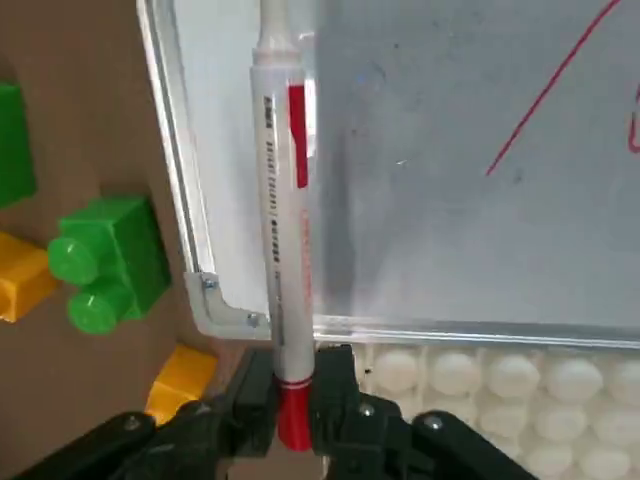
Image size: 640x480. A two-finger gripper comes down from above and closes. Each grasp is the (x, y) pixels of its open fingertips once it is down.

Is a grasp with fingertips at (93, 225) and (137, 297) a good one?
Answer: No

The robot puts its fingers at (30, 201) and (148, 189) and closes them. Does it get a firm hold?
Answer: No

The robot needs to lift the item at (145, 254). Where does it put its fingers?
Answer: [[74, 195], [153, 321]]

